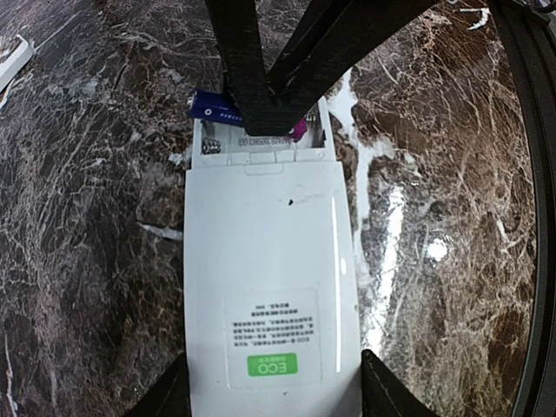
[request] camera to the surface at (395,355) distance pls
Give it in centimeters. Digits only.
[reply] 9.6
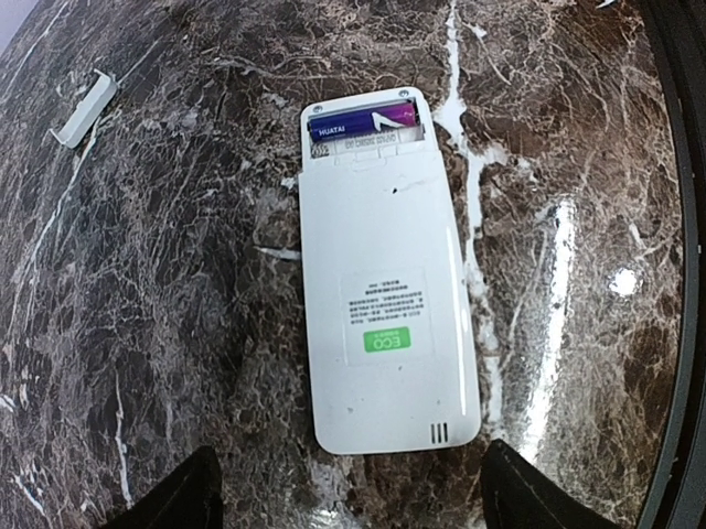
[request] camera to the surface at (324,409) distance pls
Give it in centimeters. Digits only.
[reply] 11.8
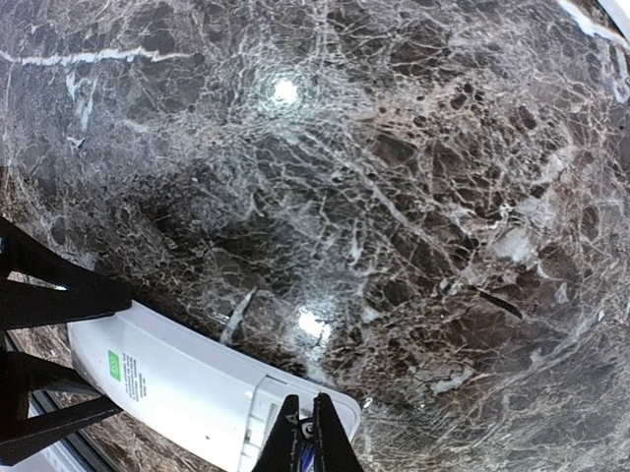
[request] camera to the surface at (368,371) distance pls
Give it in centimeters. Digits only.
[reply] 10.8
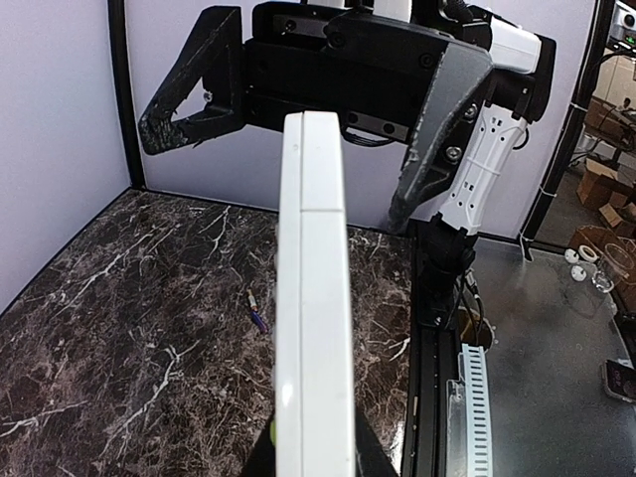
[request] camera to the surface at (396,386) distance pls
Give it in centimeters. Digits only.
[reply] 43.7
